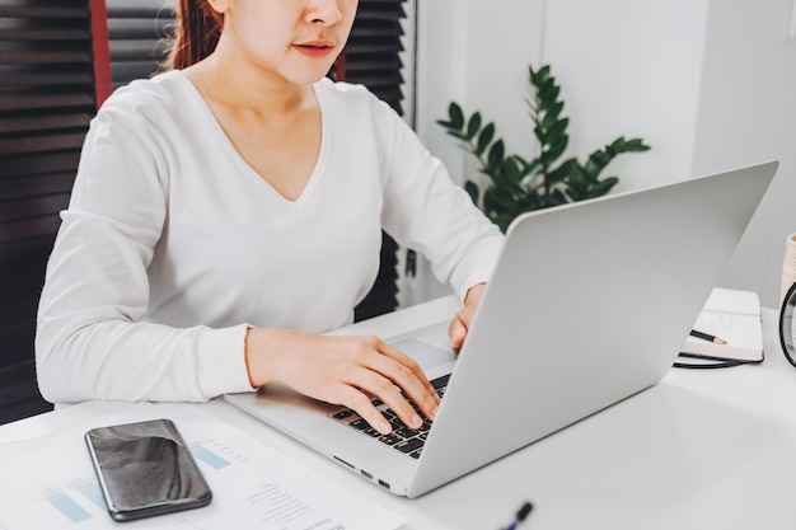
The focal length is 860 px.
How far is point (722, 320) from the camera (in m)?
1.164
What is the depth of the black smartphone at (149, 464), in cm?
73.2
